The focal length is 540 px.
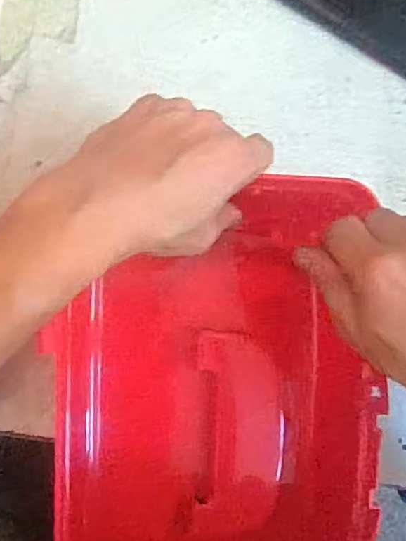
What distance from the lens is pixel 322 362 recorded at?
1.307 feet

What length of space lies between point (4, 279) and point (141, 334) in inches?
5.79

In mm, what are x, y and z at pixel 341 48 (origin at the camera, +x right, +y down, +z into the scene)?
(100, -159, 431)

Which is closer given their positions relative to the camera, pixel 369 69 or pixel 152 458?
pixel 152 458

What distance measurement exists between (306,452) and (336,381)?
57 millimetres

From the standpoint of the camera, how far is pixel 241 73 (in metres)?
0.416

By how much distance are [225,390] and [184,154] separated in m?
0.191

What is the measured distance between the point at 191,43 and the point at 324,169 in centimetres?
13.2

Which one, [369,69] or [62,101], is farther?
[369,69]

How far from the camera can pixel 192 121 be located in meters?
0.293

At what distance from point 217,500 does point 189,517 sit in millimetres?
24

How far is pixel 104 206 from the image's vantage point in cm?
26.6

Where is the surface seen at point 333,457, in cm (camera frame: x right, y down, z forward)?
(9.5, 13.8, 38.4)

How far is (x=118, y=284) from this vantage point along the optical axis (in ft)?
1.254

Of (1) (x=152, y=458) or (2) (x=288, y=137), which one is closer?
(1) (x=152, y=458)

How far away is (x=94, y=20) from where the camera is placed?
0.399 meters

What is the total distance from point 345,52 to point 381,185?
0.100 meters

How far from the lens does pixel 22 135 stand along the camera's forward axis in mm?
385

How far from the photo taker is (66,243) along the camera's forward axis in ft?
0.857

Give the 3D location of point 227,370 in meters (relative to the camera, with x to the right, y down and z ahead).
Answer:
(0.019, 0.076, 0.401)

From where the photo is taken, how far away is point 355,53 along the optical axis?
0.433 m
